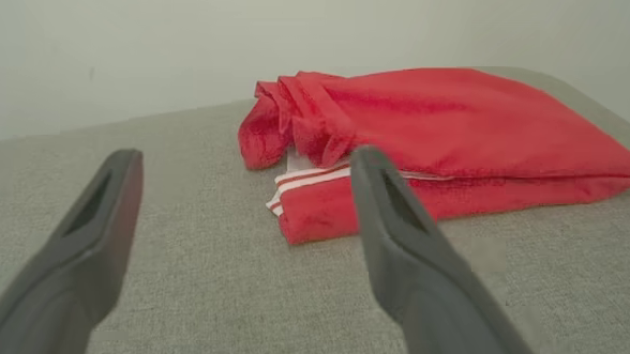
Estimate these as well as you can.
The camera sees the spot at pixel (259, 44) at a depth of 58 centimetres.
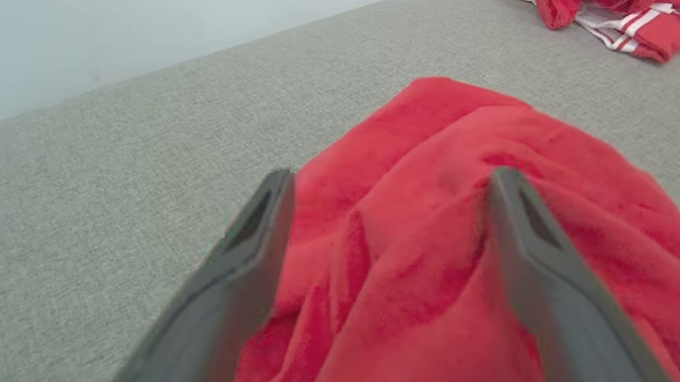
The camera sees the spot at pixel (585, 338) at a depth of 7 centimetres.
